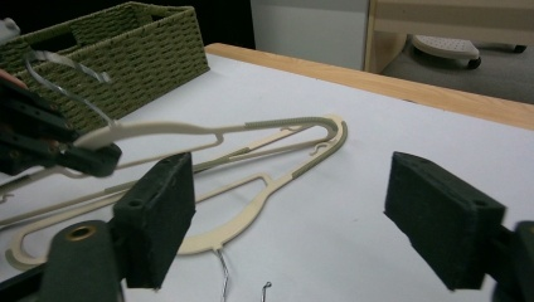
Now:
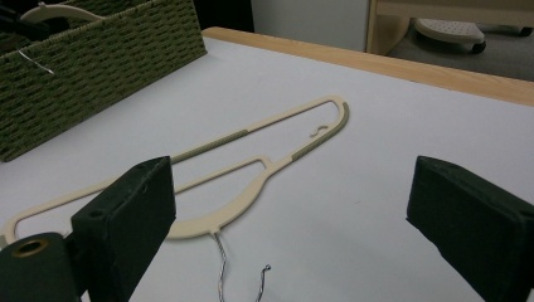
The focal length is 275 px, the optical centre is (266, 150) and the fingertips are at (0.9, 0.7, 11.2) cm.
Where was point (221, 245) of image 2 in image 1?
[223, 261]
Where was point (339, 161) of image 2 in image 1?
[337, 179]
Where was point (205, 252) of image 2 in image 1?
[209, 268]
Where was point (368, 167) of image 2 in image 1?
[365, 186]
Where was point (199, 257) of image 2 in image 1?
[202, 273]
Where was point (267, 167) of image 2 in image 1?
[268, 185]
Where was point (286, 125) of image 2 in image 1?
[286, 143]
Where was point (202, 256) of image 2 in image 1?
[205, 272]
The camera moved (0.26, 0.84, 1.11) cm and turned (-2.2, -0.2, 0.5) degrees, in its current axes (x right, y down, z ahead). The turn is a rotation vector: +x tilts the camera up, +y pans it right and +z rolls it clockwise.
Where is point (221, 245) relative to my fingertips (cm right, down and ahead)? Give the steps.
Match in image 1: (223, 261)
Lens distortion: small
Corrected for the turn = (223, 261) rotated by (2.2, 0.2, -0.5) degrees = (226, 249)
Shift in x = 226 - 221 = 5 px, too small to triangulate
Depth: about 23.3 cm
Right of the camera = (x - centre x) * depth / focal length = (221 - 266) * 23.3 / 275 = -3.8 cm
Down from the camera = (y - centre y) * depth / focal length = (245 - 150) * 23.3 / 275 = 8.0 cm
From the fingertips = (right, down, depth) - fingertips = (-3.8, 8.0, 23.3) - (0.9, 0.7, 11.2) = (-4.7, 7.3, 12.1) cm
Would closing now pinch that exact spot? no
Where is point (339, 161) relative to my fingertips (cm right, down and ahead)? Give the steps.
Match in image 1: (337, 179)
Lens distortion: small
Corrected for the turn = (337, 179) rotated by (2.2, 0.2, -0.5) degrees = (338, 168)
Shift in y = 168 - 161 = 7 px, too small to triangulate
Depth: about 28.5 cm
Right of the camera = (x - centre x) * depth / focal length = (339 - 266) * 28.5 / 275 = 7.6 cm
Down from the camera = (y - centre y) * depth / focal length = (161 - 150) * 28.5 / 275 = 1.1 cm
From the fingertips = (right, down, depth) - fingertips = (7.6, 1.1, 28.5) - (0.9, 0.7, 11.2) = (6.7, 0.4, 17.3) cm
Would closing now pinch that exact spot? no
